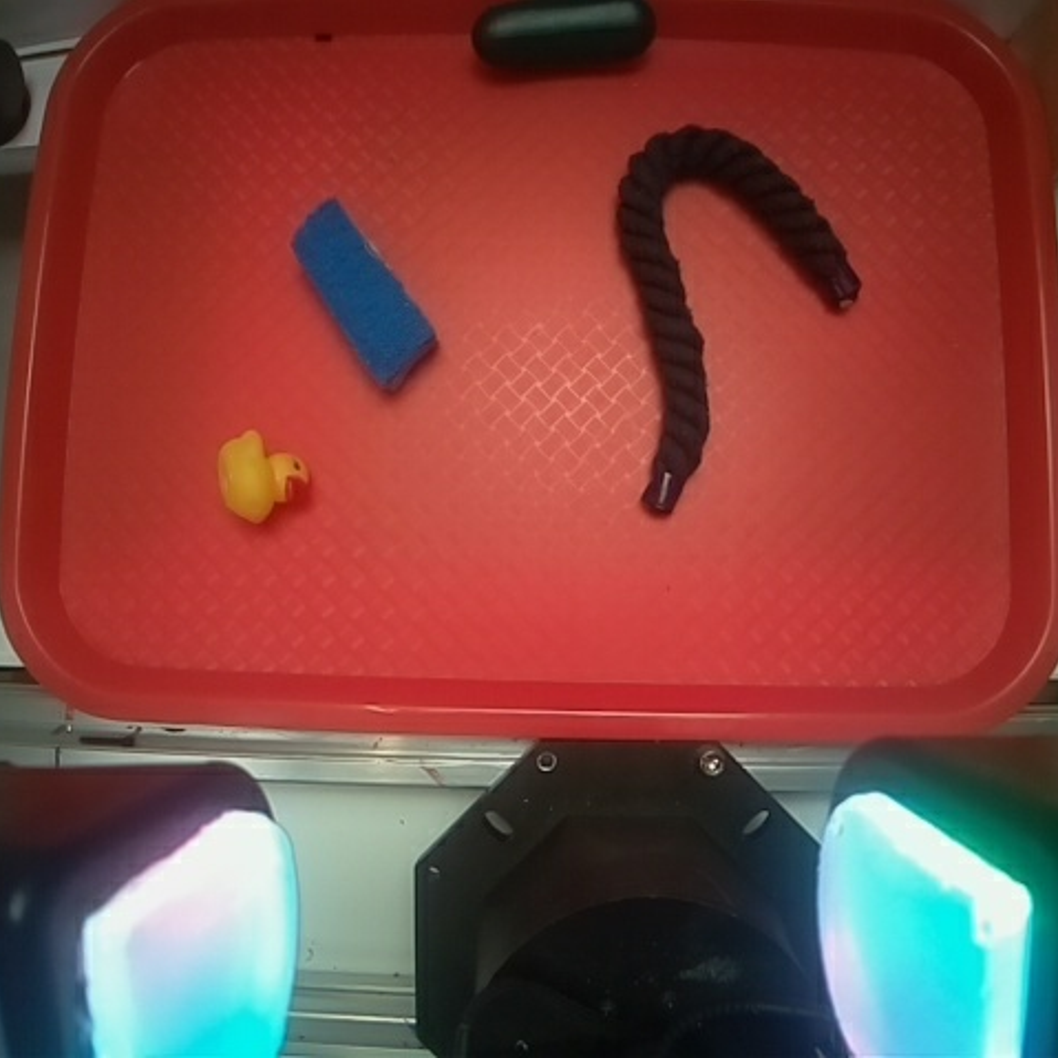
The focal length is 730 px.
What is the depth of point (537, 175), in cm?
29.3
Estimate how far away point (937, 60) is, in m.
0.293
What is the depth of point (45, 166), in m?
0.281
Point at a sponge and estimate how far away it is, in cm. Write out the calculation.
Pixel: (365, 292)
Opposite edges: (309, 215), (412, 369)
Apparent span = sqrt((412 - 309)**2 + (369 - 215)**2) = 185 px
Real span ~ 7.3 cm
Depth = focal length * real span / apparent span = 730 * 7.3 / 185 = 28.8 cm
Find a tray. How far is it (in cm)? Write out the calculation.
Pixel: (529, 663)
Opposite edges: (534, 80), (534, 734)
Apparent span = 734 - 80 = 654 px
Real span ~ 26.4 cm
Depth = focal length * real span / apparent span = 730 * 26.4 / 654 = 29.5 cm
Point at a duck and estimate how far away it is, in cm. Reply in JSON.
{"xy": [257, 475], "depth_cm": 26.2}
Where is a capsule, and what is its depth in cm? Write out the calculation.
Pixel: (564, 32)
Opposite edges: (473, 34), (654, 34)
Apparent span = 654 - 473 = 181 px
Real span ~ 7.3 cm
Depth = focal length * real span / apparent span = 730 * 7.3 / 181 = 29.4 cm
